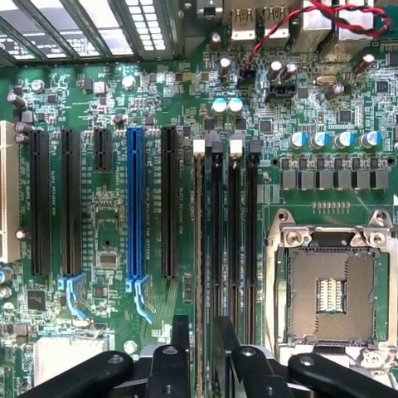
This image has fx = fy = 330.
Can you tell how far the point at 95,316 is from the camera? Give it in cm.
Close to 20.2 cm.
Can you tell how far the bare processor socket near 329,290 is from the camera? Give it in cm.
Close to 19.8 cm.
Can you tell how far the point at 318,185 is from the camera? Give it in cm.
Close to 19.4 cm.
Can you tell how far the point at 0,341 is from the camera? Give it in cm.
Close to 20.2 cm.
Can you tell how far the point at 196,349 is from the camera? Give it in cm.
Close to 19.8 cm.
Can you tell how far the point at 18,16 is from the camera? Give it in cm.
Close to 15.0 cm.
